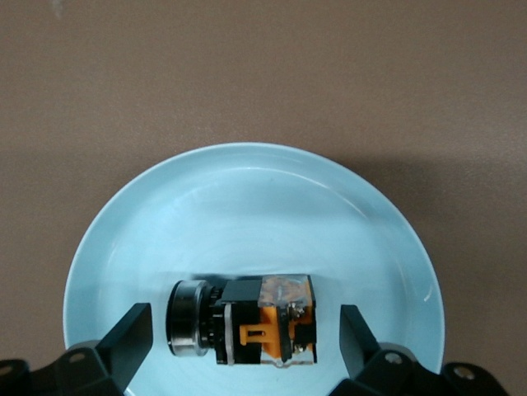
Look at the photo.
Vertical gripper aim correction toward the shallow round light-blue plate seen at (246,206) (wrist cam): up
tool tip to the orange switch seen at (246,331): 3 cm
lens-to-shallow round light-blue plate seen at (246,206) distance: 16 cm
